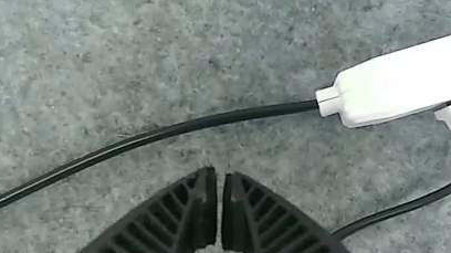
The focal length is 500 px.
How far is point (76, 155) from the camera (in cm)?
17.5
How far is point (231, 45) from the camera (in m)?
0.19
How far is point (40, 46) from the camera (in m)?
0.18
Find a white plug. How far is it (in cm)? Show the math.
Location: (407, 82)
Opposite edges: (393, 53), (411, 112)
Size in pixels = √((411 - 393)² + (112 - 53)²) = 62 px
Physical size ≈ 1.9 cm
Depth = focal length × physical size / size in pixels = 500 × 1.9 / 62 = 15.3 cm
